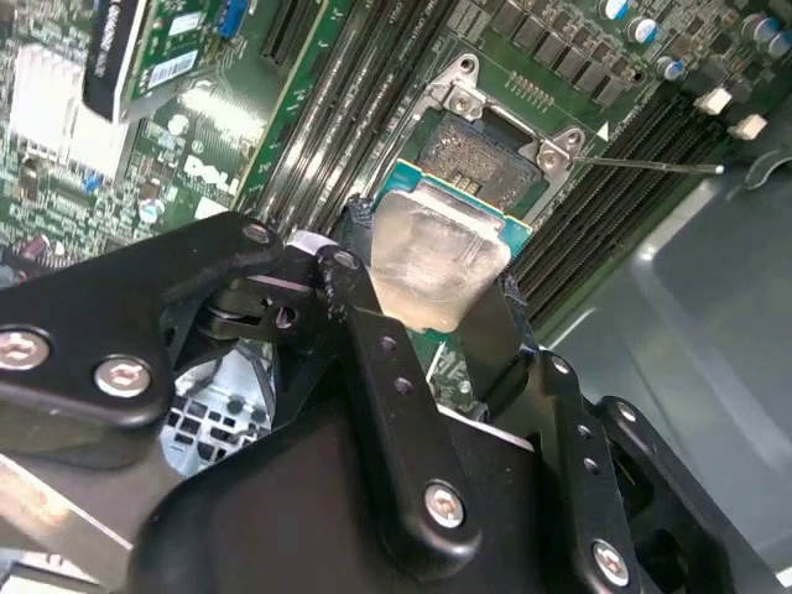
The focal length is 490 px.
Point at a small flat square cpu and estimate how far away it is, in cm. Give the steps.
Location: (433, 254)
Edges: (370, 222), (487, 286)
Size in pixels = √((487 - 370)² + (286 - 222)²) = 133 px
Actual size ≈ 3.9 cm
Depth = focal length · actual size / size in pixels = 490 · 3.9 / 133 = 14.4 cm
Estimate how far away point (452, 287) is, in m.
0.146
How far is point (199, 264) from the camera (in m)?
0.087
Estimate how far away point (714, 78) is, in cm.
18.4
